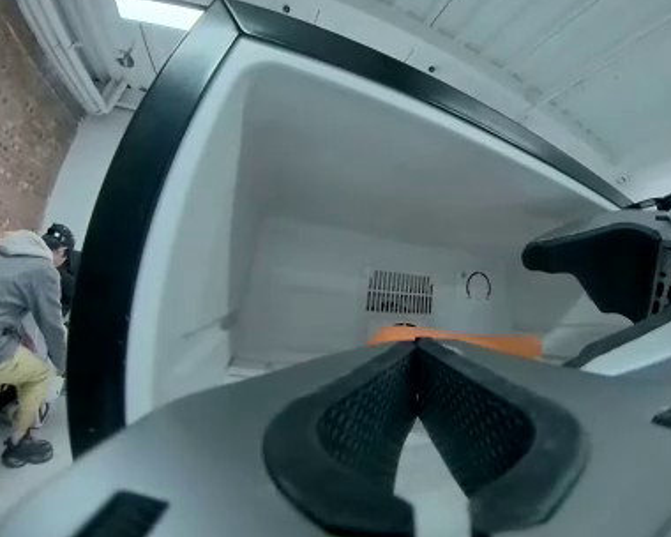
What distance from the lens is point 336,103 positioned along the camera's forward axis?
0.103 m

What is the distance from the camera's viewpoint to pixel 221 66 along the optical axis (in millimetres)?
81

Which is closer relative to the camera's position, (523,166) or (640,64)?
(523,166)

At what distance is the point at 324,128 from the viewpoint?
0.122m

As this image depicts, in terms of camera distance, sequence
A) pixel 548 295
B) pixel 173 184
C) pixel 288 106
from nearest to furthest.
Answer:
pixel 173 184 → pixel 288 106 → pixel 548 295

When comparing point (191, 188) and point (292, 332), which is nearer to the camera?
point (191, 188)

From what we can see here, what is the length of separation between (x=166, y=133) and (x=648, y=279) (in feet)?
0.843

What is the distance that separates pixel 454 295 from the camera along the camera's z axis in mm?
321

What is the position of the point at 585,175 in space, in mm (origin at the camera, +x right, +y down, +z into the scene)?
(184, -63, 134)

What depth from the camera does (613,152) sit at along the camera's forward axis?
1753mm

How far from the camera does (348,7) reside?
107.7 centimetres

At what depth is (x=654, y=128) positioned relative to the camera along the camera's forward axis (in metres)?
1.165

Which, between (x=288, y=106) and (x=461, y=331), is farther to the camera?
(x=461, y=331)

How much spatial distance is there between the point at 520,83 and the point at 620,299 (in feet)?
7.389

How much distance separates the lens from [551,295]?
0.861ft

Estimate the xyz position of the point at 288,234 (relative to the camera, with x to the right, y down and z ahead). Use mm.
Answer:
(-48, -34, 278)

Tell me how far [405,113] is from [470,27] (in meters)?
1.937

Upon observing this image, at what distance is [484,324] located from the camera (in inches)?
12.92

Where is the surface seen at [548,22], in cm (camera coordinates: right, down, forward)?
(124.0, -151.9, 84.5)

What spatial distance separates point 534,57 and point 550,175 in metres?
2.125

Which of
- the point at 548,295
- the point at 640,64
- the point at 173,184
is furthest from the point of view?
the point at 640,64

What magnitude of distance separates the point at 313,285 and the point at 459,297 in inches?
7.35

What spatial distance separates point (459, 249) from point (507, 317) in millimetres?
131
